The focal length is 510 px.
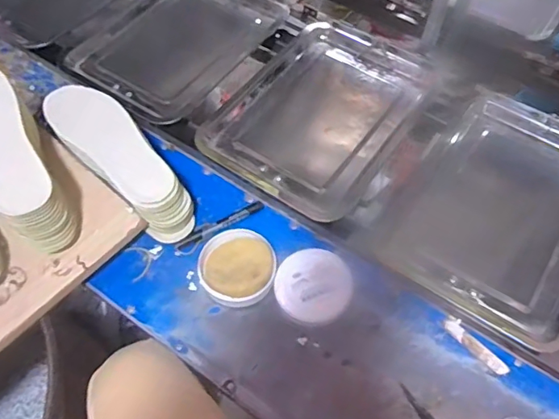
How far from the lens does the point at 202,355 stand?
2.153 feet

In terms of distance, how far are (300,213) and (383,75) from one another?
0.308m

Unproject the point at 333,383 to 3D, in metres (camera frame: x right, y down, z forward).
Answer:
(0.068, 0.218, 0.635)

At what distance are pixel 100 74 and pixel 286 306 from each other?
524 mm

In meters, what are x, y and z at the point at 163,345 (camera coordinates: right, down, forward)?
(-0.149, 0.174, 0.662)

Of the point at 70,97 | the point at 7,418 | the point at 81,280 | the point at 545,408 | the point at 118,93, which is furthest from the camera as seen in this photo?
the point at 7,418

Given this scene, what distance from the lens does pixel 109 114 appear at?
715 mm

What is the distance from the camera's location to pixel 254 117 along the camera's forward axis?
82.7cm

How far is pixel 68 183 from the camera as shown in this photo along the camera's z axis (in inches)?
28.89

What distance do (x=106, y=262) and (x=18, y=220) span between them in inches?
5.97

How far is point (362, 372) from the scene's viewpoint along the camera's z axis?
64.0cm

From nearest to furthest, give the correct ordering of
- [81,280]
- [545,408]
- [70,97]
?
[545,408] → [81,280] → [70,97]

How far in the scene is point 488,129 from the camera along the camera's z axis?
0.778 m

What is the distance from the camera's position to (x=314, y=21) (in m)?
0.944

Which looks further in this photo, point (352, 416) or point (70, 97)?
point (70, 97)

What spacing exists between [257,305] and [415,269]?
22.1 cm

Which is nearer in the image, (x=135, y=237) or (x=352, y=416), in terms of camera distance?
(x=352, y=416)

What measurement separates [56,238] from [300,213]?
12.73 inches

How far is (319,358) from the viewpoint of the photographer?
65.3 cm

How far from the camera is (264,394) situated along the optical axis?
0.629 metres

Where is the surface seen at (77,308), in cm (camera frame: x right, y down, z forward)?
(-50.1, 24.5, 128.9)

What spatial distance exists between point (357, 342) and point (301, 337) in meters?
0.074

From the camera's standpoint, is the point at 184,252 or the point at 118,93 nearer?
the point at 184,252
